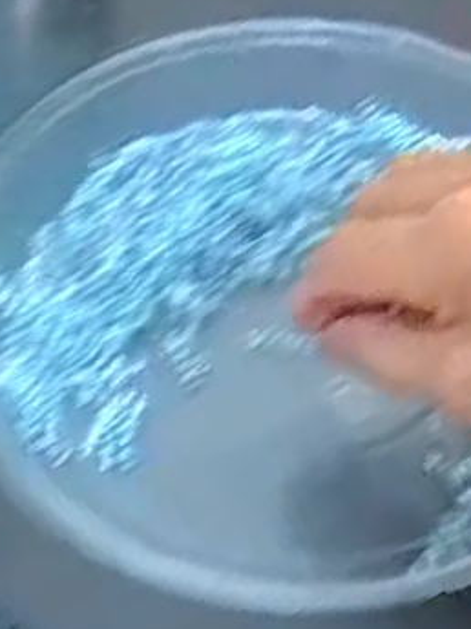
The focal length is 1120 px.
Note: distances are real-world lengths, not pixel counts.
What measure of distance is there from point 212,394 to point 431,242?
0.13 meters

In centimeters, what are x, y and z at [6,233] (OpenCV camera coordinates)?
(-7.9, -2.8, 39.6)

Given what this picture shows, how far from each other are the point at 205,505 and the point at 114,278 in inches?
3.53

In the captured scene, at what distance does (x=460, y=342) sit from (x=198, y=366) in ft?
0.42

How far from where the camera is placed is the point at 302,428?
0.37m

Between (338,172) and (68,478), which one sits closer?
(68,478)

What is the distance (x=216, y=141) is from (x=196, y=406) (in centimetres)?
11.4

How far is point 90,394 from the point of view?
0.37 meters

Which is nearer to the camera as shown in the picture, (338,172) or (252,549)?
(252,549)

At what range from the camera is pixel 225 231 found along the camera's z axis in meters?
0.41

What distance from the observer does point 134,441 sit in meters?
0.37

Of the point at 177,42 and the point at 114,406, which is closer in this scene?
the point at 114,406

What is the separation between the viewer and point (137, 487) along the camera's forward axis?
14.01 inches

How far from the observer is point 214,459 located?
0.37 metres

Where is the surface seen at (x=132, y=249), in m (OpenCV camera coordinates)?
(-0.036, -0.023, 0.403)

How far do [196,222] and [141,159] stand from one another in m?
0.04

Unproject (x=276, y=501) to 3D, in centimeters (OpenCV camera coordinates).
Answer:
(1.3, 6.0, 35.6)

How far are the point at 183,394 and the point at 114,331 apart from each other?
0.106 feet

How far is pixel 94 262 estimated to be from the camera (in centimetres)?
39.9

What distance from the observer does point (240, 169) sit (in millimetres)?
426

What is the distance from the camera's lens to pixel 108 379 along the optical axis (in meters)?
0.38
